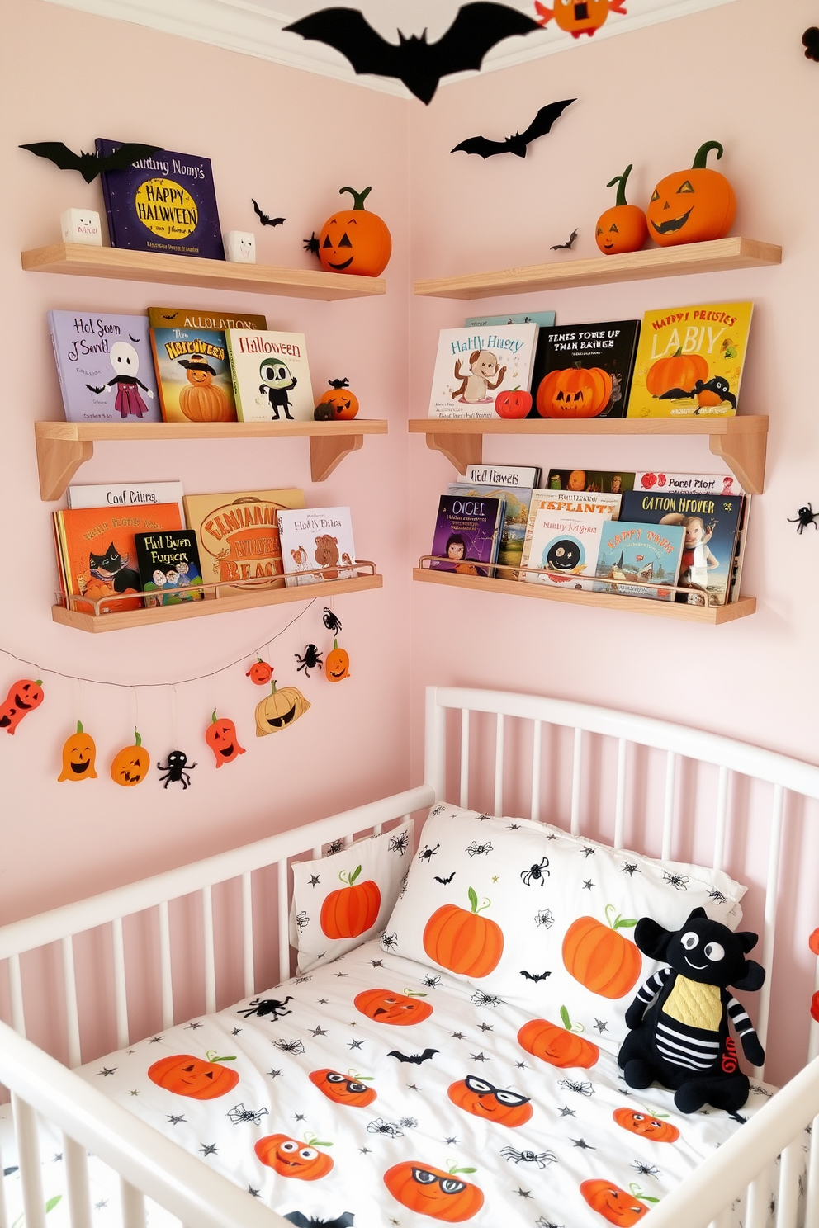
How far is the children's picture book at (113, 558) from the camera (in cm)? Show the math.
Endpoints: (54, 526), (182, 526)
Physical size ~ 23.3 cm
Size in the image = 182 - 54 = 128 px
Focal length ~ 1040 px
Depth = focal length * physical size / size in the image = 1040 * 23.3 / 128 = 189.3 cm
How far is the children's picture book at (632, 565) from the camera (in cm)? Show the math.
Endpoints: (598, 552), (681, 563)
Physical size ~ 16.1 cm
Size in the image = sqrt((681 - 598)**2 + (563 - 552)**2) = 84 px
Depth = focal length * physical size / size in the image = 1040 * 16.1 / 84 = 199.3 cm
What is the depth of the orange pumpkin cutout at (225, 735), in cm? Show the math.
Endpoints: (212, 711), (233, 759)
Physical size ~ 11.0 cm
Size in the image = sqrt((233 - 212)**2 + (759 - 711)**2) = 52 px
Depth = focal length * physical size / size in the image = 1040 * 11.0 / 52 = 220.0 cm
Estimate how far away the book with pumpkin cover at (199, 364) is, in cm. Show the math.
Endpoints: (150, 328), (267, 328)
Physical size ~ 22.0 cm
Size in the image = 267 - 150 = 117 px
Depth = focal length * physical size / size in the image = 1040 * 22.0 / 117 = 195.6 cm
